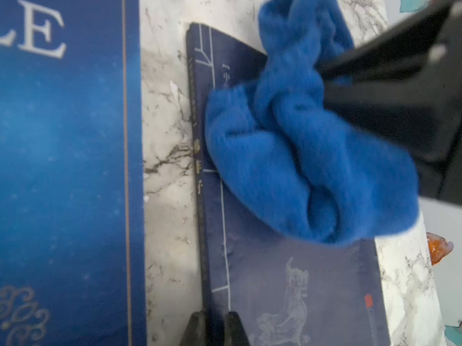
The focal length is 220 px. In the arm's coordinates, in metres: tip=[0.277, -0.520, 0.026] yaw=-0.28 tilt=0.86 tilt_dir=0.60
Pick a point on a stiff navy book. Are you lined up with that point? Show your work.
Stiff navy book: pixel (301, 285)
Where the gripper would land, going straight down: (208, 319)
Gap right in the picture ≈ 0.063 m
Gap up in the picture ≈ 0.006 m
Picture right, in the arm's axes = (cos(yaw), sin(yaw)) = (cos(-0.28), sin(-0.28)) = (0.961, -0.276)
Picture up, in the arm's axes = (-sin(yaw), cos(yaw)) = (0.276, 0.961)
Move = gap right × picture right + gap up × picture up = 0.063 × (0.961, -0.276) + 0.006 × (0.276, 0.961) = (0.062, -0.012) m
Goal = tip + move = (0.277, -0.520) + (0.062, -0.012) = (0.339, -0.532) m
Distance to move = √(0.062² + (-0.012)²) = 0.063 m
Lined up (within 0.02 m)? 0.063 ≥ 0.02, so no
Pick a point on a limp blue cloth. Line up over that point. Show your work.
Limp blue cloth: pixel (295, 157)
Where the gripper would land, going straight down: (208, 319)
Gap right in the picture ≈ 0.031 m
Gap up in the picture ≈ 0.066 m
Picture right, in the arm's axes = (cos(yaw), sin(yaw)) = (cos(-0.28), sin(-0.28)) = (0.961, -0.276)
Picture up, in the arm's axes = (-sin(yaw), cos(yaw)) = (0.276, 0.961)
Move = gap right × picture right + gap up × picture up = 0.031 × (0.961, -0.276) + 0.066 × (0.276, 0.961) = (0.048, 0.055) m
Goal = tip + move = (0.277, -0.520) + (0.048, 0.055) = (0.325, -0.465) m
Distance to move = √(0.048² + 0.055²) = 0.073 m
Lined up already (within 0.02 m)? 0.073 ≥ 0.02, so no
